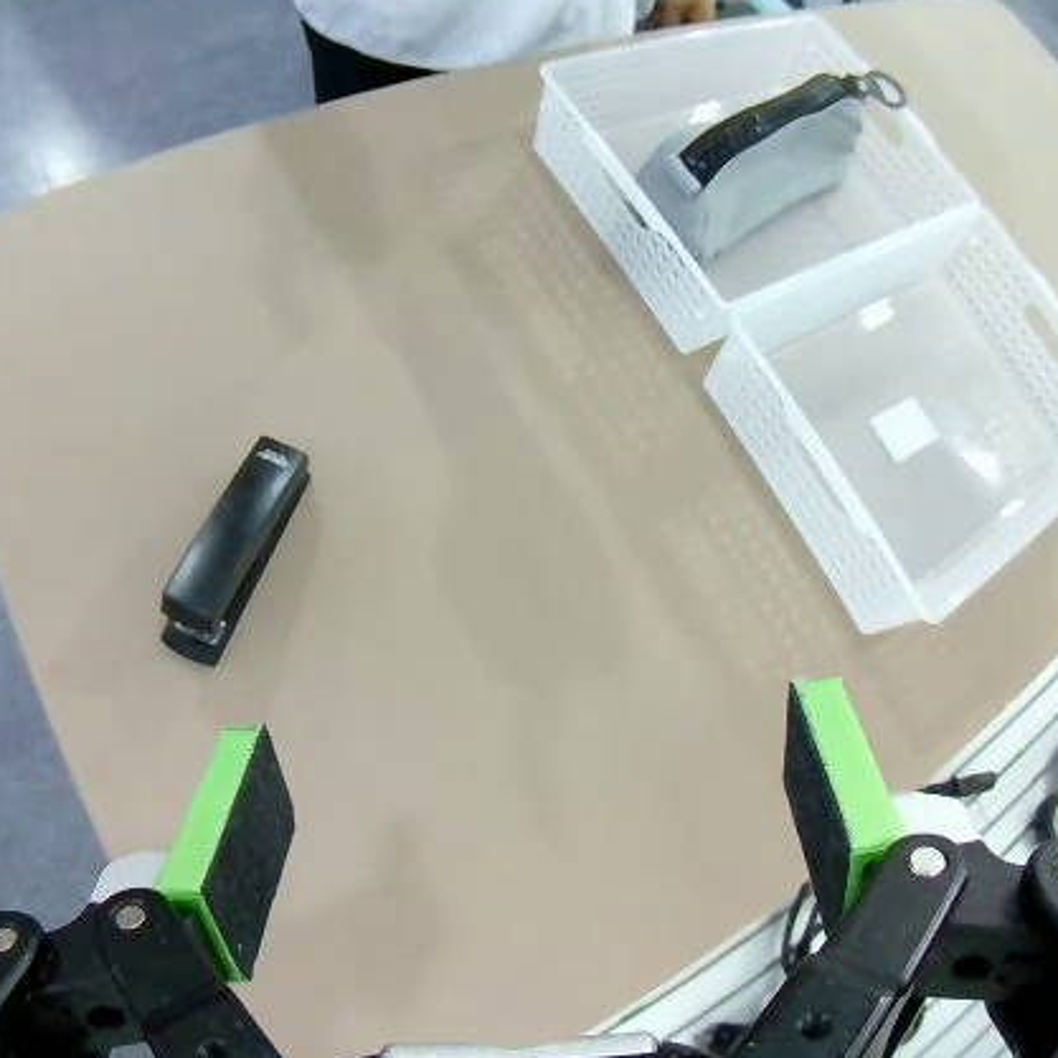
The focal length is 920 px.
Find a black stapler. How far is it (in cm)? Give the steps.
Pixel: (237, 551)
Edges: (178, 651), (282, 445)
Apparent span = sqrt((282 - 178)^2 + (651 - 445)^2) = 231 px
Real span: about 11.9 cm
Distance from the camera = focal length * real span / apparent span = 920 * 11.9 / 231 = 47.4 cm
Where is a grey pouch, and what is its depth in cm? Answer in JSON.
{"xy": [767, 163], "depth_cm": 59.9}
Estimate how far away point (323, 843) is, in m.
0.435
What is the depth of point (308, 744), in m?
0.454
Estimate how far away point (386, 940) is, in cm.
42.0
